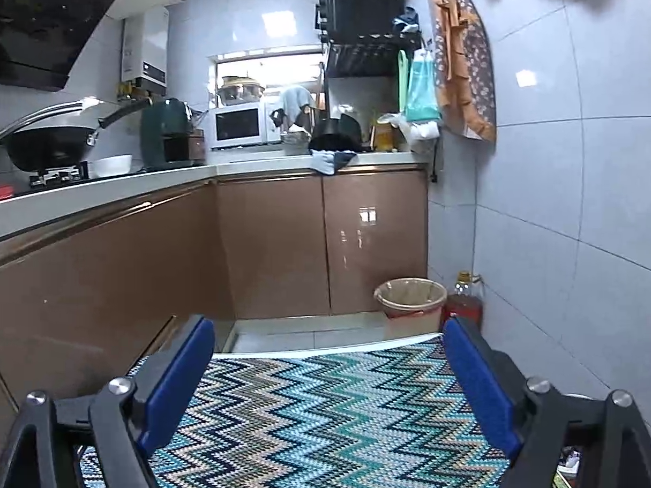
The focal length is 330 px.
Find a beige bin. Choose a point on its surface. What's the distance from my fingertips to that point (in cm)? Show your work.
Where the fingertips would meet: at (329, 312), depth ~ 13.1 cm
Beige bin: at (412, 309), depth ~ 111.5 cm
Forward = object depth - fingertip depth = 111.5 - 13.1 = 98.4 cm
Right of the fingertips ~ 29.5 cm
Down from the fingertips ~ 26.1 cm
Total distance = sqrt(forward**2 + right**2 + down**2) = sqrt(98.4**2 + 29.5**2 + 26.1**2) = 106.0 cm
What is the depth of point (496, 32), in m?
0.866
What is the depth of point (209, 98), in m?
1.794
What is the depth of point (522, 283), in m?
0.917
